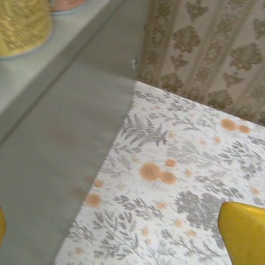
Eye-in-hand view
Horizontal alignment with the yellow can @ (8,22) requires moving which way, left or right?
left
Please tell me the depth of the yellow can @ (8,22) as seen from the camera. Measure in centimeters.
approximately 14.2 centimetres
